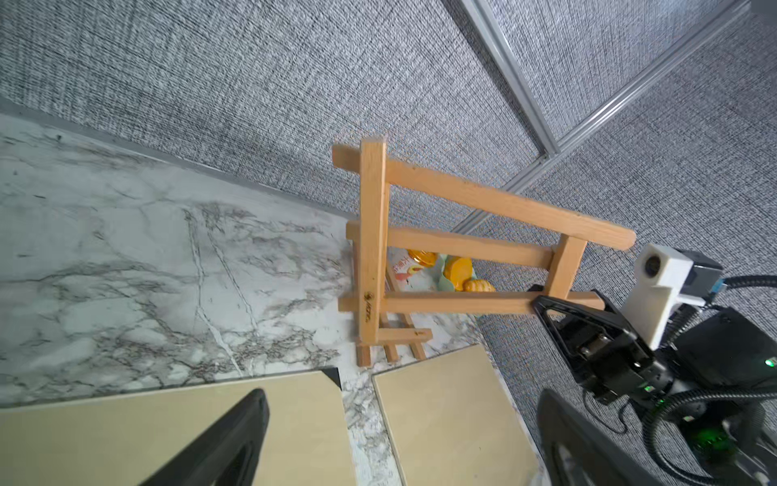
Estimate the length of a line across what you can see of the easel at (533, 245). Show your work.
True size ~ 24.9 cm
Opposite edges: (354, 253), (634, 242)
Size in the image = sqrt((634 - 354)**2 + (253 - 242)**2) = 280 px
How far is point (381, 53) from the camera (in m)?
0.48
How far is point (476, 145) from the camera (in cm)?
74.2
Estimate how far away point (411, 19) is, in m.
0.45
